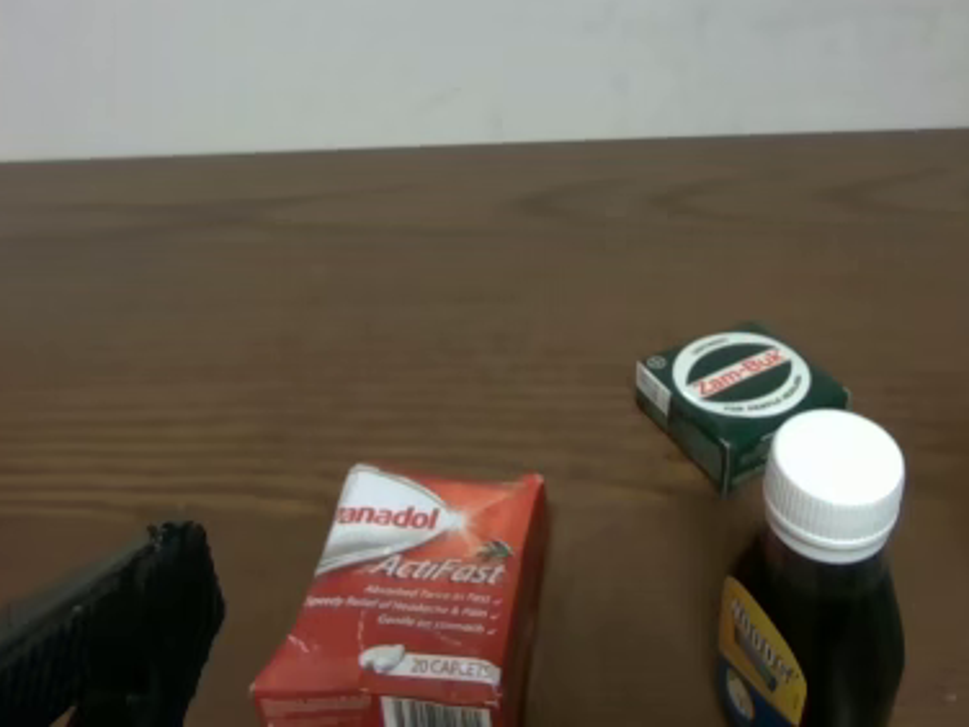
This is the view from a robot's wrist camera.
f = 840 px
In the camera view, is neither 'the gripper is right of the bottle at (x=810, y=640)' nor 'the bottle at (x=810, y=640) is left of the gripper' false? -> no
Which direction in the camera image, right or left, would you advise sending the gripper so it ends up nearer the white cap at (x=833, y=483)? -> right
